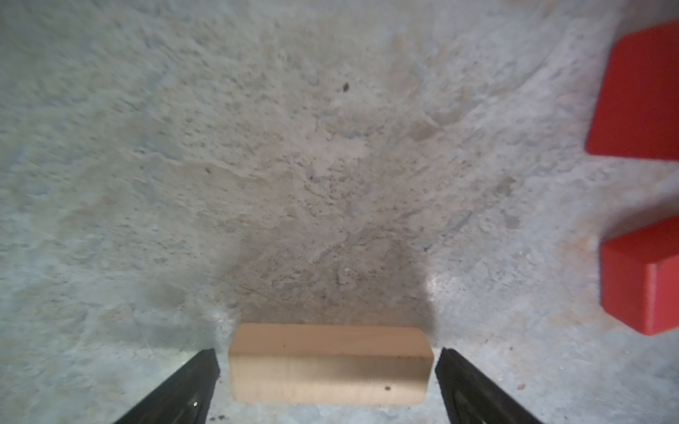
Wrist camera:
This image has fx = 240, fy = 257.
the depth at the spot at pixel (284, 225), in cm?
I'd say 8.2 cm.
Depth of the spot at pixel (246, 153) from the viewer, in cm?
The depth is 7.5 cm.
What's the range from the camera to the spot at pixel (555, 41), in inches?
I'd say 2.6 in.
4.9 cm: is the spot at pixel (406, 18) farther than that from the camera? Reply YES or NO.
YES
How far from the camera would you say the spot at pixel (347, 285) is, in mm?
Depth: 90 mm.
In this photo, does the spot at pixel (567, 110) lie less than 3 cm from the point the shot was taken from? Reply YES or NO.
NO
